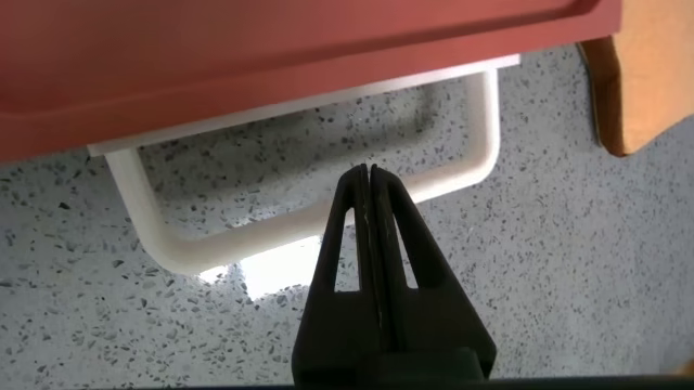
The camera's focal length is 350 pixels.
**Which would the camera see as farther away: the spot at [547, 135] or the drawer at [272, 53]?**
The spot at [547, 135].

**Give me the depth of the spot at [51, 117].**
7.0 cm.

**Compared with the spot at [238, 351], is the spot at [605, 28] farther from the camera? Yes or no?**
No.

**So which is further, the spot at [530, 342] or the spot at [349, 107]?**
The spot at [530, 342].

